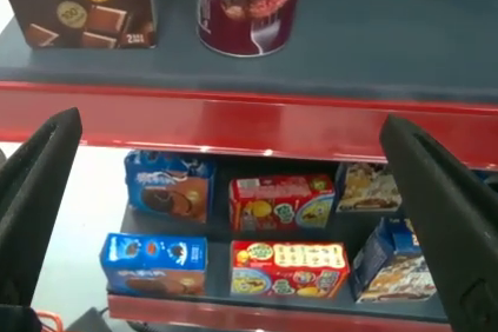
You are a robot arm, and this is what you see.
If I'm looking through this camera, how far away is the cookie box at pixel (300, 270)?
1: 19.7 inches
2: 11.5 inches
1: 19.7 inches
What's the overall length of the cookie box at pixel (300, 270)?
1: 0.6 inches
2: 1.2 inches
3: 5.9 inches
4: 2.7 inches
3: 5.9 inches
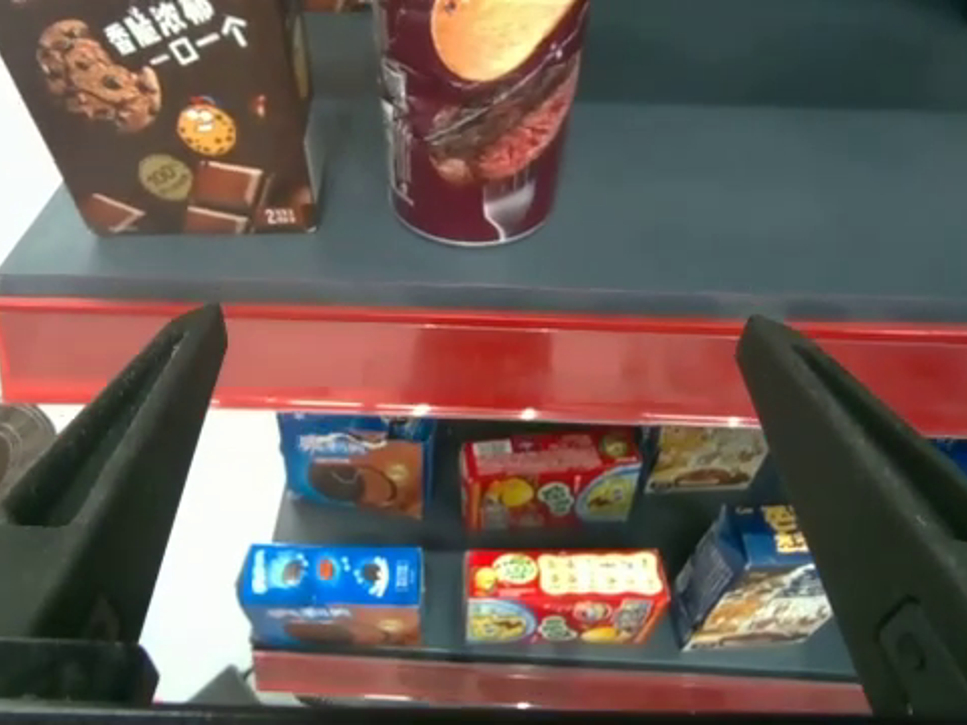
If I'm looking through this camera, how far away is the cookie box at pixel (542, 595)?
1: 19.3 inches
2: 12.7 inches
1: 19.3 inches
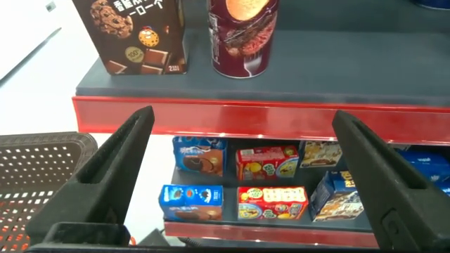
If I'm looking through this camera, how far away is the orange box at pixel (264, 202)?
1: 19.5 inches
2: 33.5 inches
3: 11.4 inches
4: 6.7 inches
1: 19.5 inches
